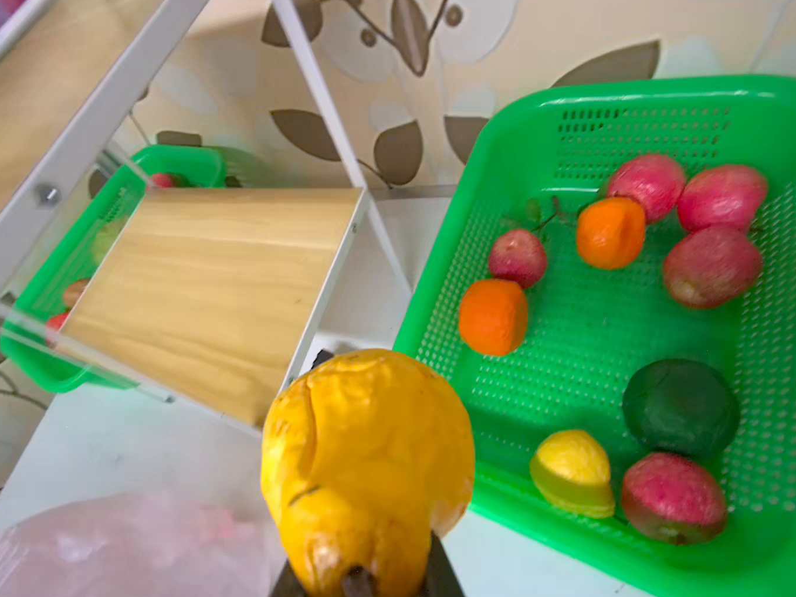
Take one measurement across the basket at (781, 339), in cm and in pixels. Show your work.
Physical span ~ 37.7 cm
Opposite edges: (621, 579), (638, 82)
Apparent span = sqrt((638 - 621)**2 + (579 - 82)**2) = 497 px
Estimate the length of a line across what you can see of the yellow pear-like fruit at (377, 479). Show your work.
Physical span ~ 5.2 cm
Opposite edges: (273, 520), (473, 442)
Apparent span = sqrt((473 - 273)**2 + (520 - 442)**2) = 215 px
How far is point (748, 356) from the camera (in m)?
0.291
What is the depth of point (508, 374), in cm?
37.5
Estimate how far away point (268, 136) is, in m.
0.563
